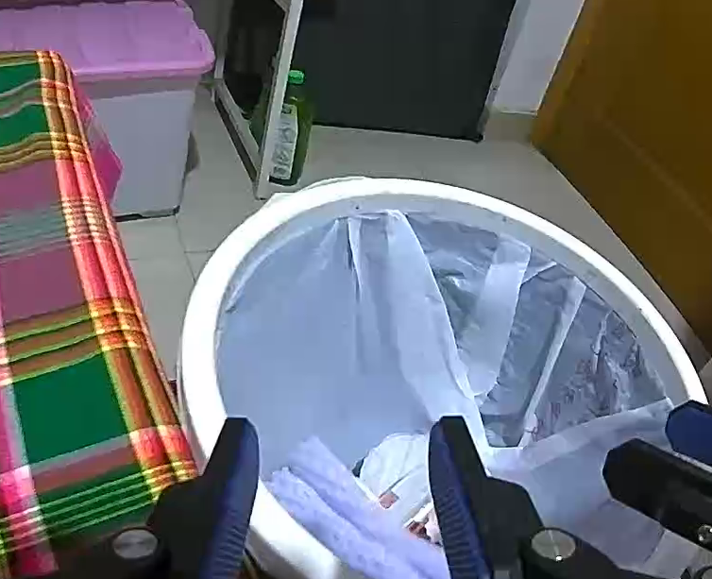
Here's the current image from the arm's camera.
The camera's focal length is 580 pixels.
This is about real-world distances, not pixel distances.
**Question:** Determine the distance from the spot at (520,294) to the spot at (141,316). Answer in a sentence.
**Answer:** The distance of the spot at (520,294) from the spot at (141,316) is about 0.21 meters.

**Question:** From where this photo was taken, how far away is the spot at (542,210)? Tell me briefly.
**Answer:** The depth of the spot at (542,210) is 1.36 meters.

**Question:** Which of the two, the spot at (358,84) or the spot at (520,294), is further from the camera? Answer in a sentence.
**Answer:** From the camera's viewpoint, the farther of the spot at (358,84) and the spot at (520,294) is the spot at (358,84).

**Question:** Depth to the spot at (193,357), please. Answer in a sentence.
**Answer:** In this image, the depth of the spot at (193,357) is roughly 0.20 meters.

**Question:** What's the distance between the spot at (542,210) and the spot at (358,84)? Answer in a sentence.
**Answer:** distance from the spot at (542,210) to the spot at (358,84) is roughly 0.54 meters

**Question:** Tell me the distance between the camera and the spot at (597,93). Answer in a sentence.
**Answer:** Along the camera's viewing axis, the spot at (597,93) is 1.36 meters out.

